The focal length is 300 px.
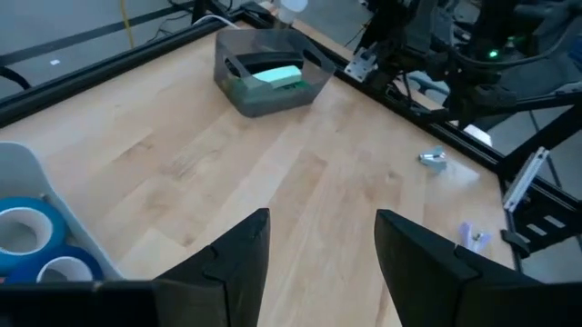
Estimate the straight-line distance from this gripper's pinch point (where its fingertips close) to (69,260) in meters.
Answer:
0.24

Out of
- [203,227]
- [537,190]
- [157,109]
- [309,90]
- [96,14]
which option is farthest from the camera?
[96,14]

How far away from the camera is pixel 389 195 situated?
504 mm

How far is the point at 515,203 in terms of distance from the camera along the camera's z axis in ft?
2.03

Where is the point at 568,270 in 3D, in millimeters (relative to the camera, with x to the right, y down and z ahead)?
(1922, 724, 2037)

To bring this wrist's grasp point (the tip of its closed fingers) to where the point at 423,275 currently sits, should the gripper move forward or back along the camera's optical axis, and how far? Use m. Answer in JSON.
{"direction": "back", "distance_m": 0.036}

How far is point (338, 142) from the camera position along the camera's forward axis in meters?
0.55

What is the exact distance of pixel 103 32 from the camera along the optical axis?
1.73m

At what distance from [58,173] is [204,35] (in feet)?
1.31

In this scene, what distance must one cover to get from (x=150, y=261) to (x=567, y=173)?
3.97 m

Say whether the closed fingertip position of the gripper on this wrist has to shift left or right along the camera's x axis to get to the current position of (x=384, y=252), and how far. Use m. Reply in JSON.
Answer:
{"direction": "right", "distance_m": 0.019}

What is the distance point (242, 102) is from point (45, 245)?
31.4 centimetres

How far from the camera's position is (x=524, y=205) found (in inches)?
27.81

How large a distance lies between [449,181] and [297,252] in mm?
396

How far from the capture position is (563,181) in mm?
2845

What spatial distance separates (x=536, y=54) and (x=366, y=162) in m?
0.28

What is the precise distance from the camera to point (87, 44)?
5.305ft

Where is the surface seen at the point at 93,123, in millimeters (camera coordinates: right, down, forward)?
(-260, -57, 379)

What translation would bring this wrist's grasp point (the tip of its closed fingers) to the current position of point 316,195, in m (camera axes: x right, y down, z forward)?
(0.025, 0.025, 0.334)

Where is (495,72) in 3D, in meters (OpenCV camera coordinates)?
(0.307, -0.144, 0.444)

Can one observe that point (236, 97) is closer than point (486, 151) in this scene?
Yes

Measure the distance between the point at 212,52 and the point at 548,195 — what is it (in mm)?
818

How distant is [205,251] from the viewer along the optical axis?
7.2cm

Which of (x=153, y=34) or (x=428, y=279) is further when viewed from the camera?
(x=153, y=34)

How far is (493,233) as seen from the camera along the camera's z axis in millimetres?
543

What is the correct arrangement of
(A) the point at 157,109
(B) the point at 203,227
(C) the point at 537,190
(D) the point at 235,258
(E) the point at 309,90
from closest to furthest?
(D) the point at 235,258 < (B) the point at 203,227 < (A) the point at 157,109 < (E) the point at 309,90 < (C) the point at 537,190

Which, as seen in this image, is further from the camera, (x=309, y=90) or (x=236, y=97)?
(x=309, y=90)
